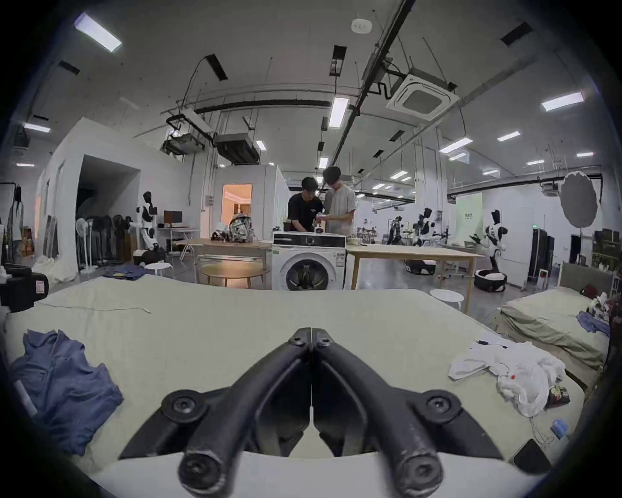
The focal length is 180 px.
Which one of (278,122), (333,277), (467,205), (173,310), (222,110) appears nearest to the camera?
(173,310)

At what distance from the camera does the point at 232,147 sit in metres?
4.73

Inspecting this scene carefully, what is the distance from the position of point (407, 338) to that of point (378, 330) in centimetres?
10.8

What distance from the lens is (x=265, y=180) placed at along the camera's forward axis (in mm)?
6179

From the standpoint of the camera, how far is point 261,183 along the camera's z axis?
20.256ft

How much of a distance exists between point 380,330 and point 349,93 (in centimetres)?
483.3

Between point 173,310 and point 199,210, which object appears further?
point 199,210

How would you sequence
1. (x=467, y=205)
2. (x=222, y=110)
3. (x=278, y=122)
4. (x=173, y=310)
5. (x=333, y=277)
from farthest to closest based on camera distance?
(x=278, y=122), (x=222, y=110), (x=467, y=205), (x=333, y=277), (x=173, y=310)

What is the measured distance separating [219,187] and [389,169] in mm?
7498

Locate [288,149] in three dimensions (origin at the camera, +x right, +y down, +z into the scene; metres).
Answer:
(-1.101, -4.875, 8.166)

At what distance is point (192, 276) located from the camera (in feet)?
9.59

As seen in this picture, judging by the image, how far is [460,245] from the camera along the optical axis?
12.618ft

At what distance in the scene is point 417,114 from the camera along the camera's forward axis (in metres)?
2.56

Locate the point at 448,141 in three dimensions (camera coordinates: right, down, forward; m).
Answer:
(5.690, -4.443, 5.343)

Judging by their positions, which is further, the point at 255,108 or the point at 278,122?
the point at 278,122

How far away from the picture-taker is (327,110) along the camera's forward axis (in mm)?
5440

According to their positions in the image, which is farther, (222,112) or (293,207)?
(222,112)

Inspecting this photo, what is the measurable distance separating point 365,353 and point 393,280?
357.7 cm

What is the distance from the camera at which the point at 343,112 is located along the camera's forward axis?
3178 millimetres

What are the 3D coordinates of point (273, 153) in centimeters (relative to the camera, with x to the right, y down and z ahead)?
(-185.0, -478.8, 830.4)

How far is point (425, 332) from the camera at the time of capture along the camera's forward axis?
0.53 metres

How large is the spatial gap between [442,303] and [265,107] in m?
7.21

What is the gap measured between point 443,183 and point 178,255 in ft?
30.27
